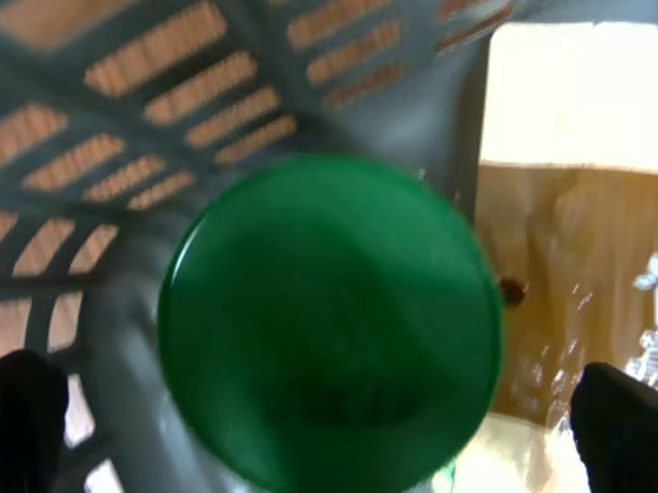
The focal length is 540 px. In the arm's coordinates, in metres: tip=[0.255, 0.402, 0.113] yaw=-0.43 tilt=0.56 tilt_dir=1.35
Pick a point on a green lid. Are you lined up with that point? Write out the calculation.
Green lid: pixel (333, 299)
Spot straight below the gripper: (313, 376)
Error right in the image ≈ 0.004 m
Error up in the image ≈ 0.015 m
Image right, in the arm's axes = (cos(yaw), sin(yaw)) = (cos(-0.43), sin(-0.43)) = (0.909, -0.417)
Image up, in the arm's axes = (-sin(yaw), cos(yaw)) = (0.417, 0.909)
Move = error right × image right + error up × image up = 0.004 × (0.909, -0.417) + 0.015 × (0.417, 0.909) = (0.010, 0.012) m
New position = tip + move = (0.255, 0.402) + (0.010, 0.012) = (0.265, 0.414) m
Length of the move = √(0.010² + 0.012²) = 0.016 m
Lined up (within 0.02 m)? 0.016 < 0.02, so yes
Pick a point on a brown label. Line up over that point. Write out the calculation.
Brown label: pixel (622, 243)
Spot straight below the gripper: (313, 376)
Error right in the image ≈ 0.074 m
Error up in the image ≈ 0.026 m
Image right, in the arm's axes = (cos(yaw), sin(yaw)) = (cos(-0.43), sin(-0.43)) = (0.909, -0.417)
Image up, in the arm's axes = (-sin(yaw), cos(yaw)) = (0.417, 0.909)
Move = error right × image right + error up × image up = 0.074 × (0.909, -0.417) + 0.026 × (0.417, 0.909) = (0.078, -0.007) m
New position = tip + move = (0.255, 0.402) + (0.078, -0.007) = (0.333, 0.395) m
Length of the move = √(0.078² + (-0.007)²) = 0.078 m
Lined up already (within 0.02 m)? 0.078 ≥ 0.02, so no
